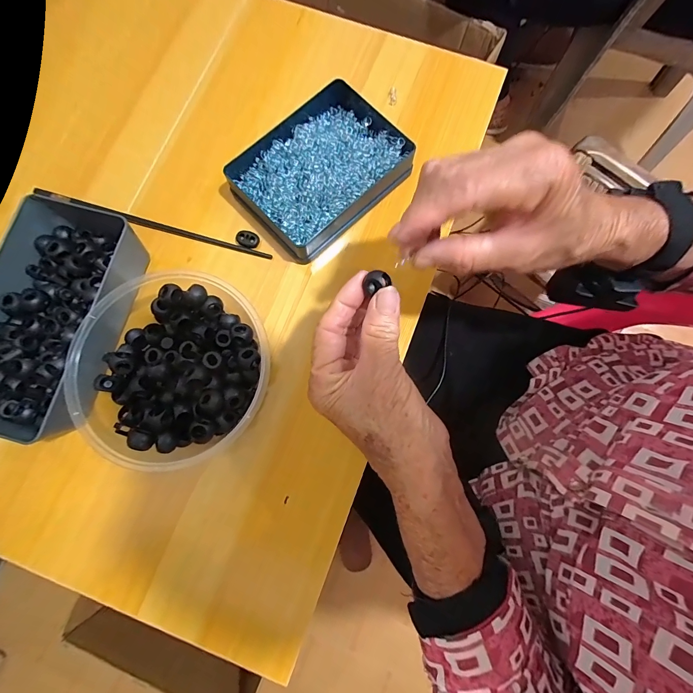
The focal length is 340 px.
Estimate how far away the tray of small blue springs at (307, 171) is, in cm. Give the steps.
Edges: (259, 222), (383, 115)
Actual size ≈ 15.5 cm
Size in the image = √((383 − 259)² + (222 − 115)²) = 164 px
Depth = focal length × actual size / size in the image = 340 × 15.5 / 164 = 32.1 cm
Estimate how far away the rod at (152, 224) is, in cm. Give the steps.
Edges: (33, 192), (272, 258)
Actual size ≈ 23.5 cm
Size in the image = √((272 − 33)² + (258 − 192)²) = 248 px
Depth = focal length × actual size / size in the image = 340 × 23.5 / 248 = 32.2 cm
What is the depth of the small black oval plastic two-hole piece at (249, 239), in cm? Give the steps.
Edges: (235, 239), (260, 239)
Actual size ≈ 2.4 cm
Size in the image = 260 − 235 = 25 px
Depth = focal length × actual size / size in the image = 340 × 2.4 / 25 = 32.6 cm
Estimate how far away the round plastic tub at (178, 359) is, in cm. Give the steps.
Edges: (64, 368), (270, 368)
Actual size ≈ 16.4 cm
Size in the image = 270 − 64 = 206 px
Depth = focal length × actual size / size in the image = 340 × 16.4 / 206 = 27.1 cm
